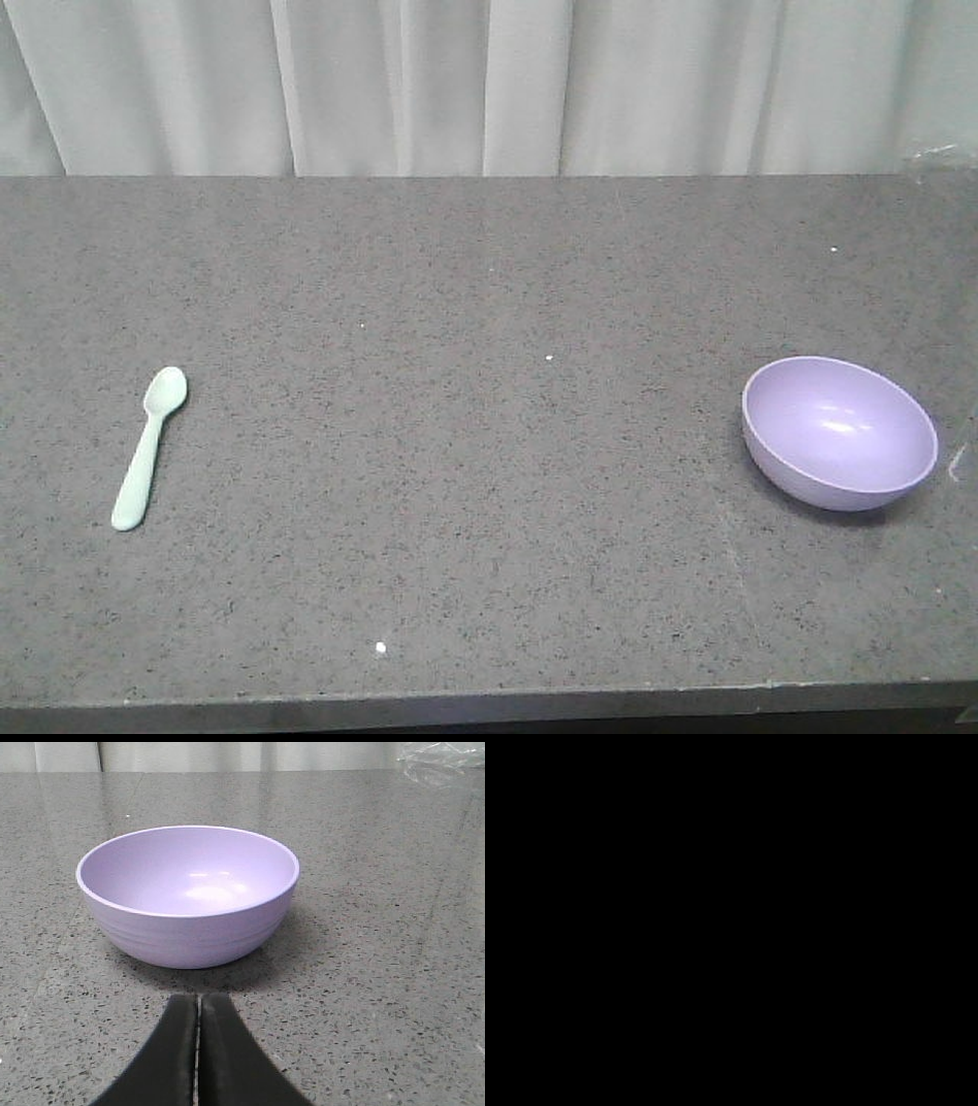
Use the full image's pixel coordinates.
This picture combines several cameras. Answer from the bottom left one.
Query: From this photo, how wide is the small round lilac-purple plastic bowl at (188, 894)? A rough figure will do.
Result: Roughly 11 centimeters
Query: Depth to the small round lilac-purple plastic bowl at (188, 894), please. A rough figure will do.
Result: Roughly 37 centimeters
